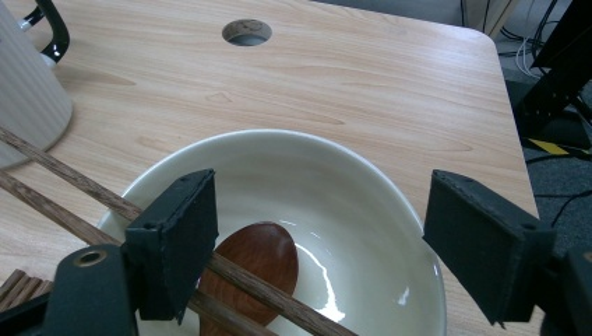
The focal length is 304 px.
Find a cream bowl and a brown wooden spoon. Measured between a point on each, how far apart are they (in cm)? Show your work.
Cream bowl: at (350, 175), depth ≈ 13.4 cm
Brown wooden spoon: at (254, 252), depth ≈ 14.7 cm
Difference across the image ≈ 5.8 cm
Depth difference = 14.7 − 13.4 = 1.3 cm
Total distance = √(difference across the image² + depth difference²) = √(5.8² + 1.3²) = 5.9 cm
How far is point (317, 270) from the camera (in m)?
0.158
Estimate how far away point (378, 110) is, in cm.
24.6
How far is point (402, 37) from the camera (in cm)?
31.0
